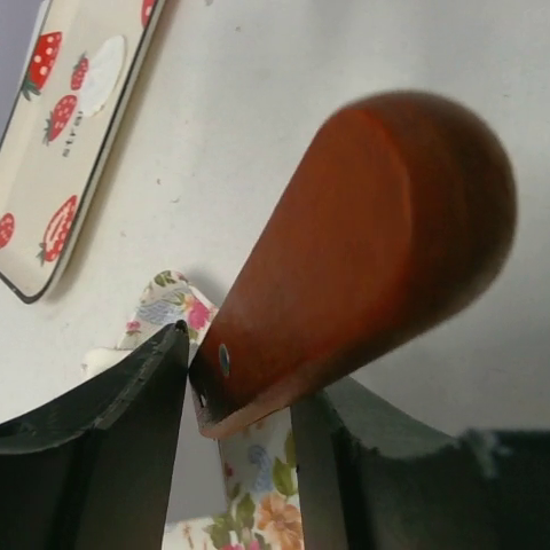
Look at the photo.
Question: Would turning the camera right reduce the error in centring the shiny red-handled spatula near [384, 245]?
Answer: yes

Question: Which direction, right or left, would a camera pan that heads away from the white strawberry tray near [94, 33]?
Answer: right

